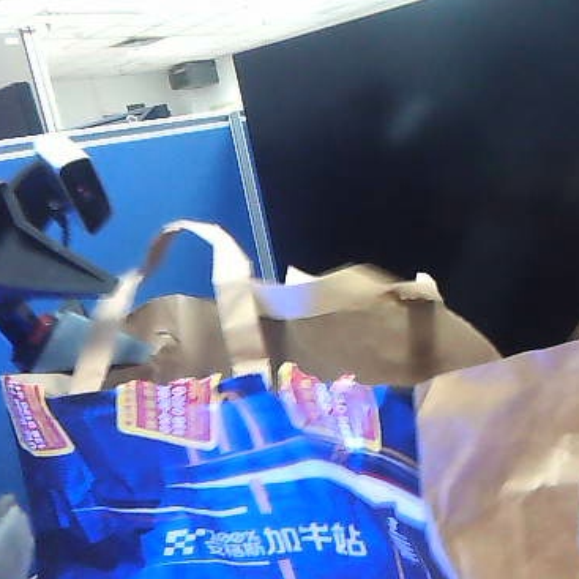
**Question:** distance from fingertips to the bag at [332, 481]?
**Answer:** Looks like 28.5 cm.

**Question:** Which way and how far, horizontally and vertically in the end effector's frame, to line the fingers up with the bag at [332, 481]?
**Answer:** Move the gripper 1.4 cm left and 22.0 cm down.

